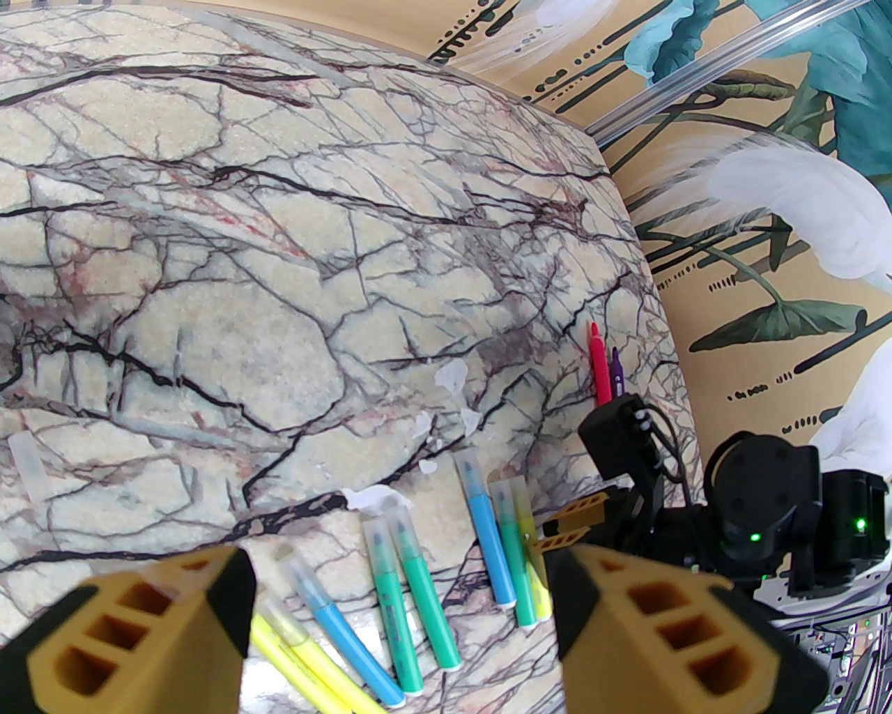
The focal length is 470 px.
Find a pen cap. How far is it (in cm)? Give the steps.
Position in the image: (465, 459)
Edge pixels: (462, 449), (477, 496)
Size in pixels = √((477 - 462)² + (496 - 449)²) = 49 px
Real size ≈ 3.6 cm
Distance from the camera = focal length · real size / size in pixels = 470 · 3.6 / 49 = 34.5 cm
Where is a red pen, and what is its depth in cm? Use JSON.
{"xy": [596, 346], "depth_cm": 47.9}
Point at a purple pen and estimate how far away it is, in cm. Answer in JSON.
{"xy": [617, 380], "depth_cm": 48.7}
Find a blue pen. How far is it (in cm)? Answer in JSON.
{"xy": [475, 489], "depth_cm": 32.0}
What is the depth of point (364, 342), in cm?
31.5
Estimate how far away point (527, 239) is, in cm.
47.6
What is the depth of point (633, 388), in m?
0.530
